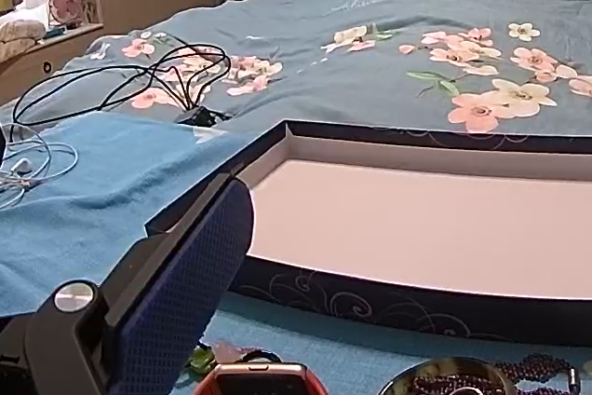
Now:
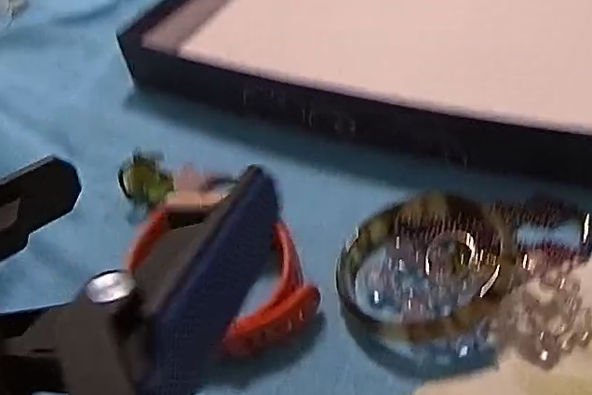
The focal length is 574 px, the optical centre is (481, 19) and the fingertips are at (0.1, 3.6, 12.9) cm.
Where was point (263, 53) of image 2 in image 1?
[279, 246]
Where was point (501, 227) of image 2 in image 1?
[503, 379]
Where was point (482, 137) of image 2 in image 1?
[480, 313]
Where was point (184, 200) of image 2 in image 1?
[226, 369]
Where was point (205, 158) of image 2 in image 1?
[239, 336]
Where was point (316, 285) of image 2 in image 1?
out of view
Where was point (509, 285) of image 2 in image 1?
out of view
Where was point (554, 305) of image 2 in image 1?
out of view
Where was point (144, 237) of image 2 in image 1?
out of view
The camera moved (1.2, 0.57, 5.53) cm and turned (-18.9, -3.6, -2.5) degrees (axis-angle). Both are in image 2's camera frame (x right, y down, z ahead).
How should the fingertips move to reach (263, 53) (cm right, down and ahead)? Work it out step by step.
Match in image 1: (279, 246)
Lens distortion: too large to triangulate
Depth ~ 30.7 cm
Right of the camera ~ -12.3 cm
Down from the camera ~ 1.9 cm
From the fingertips = (right, down, depth) - fingertips = (-12.3, 1.9, 30.7) - (0.1, 3.6, 12.9) = (-12.4, -1.7, 17.8) cm
Would closing now pinch that exact spot? no
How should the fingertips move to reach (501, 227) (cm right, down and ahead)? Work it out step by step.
Match in image 1: (503, 379)
Lens distortion: too large to triangulate
Depth ~ 19.0 cm
Right of the camera ~ 0.7 cm
Down from the camera ~ 7.2 cm
From the fingertips = (right, down, depth) - fingertips = (0.7, 7.2, 19.0) - (0.1, 3.6, 12.9) = (0.6, 3.6, 6.1) cm
Would closing now pinch that exact spot? no
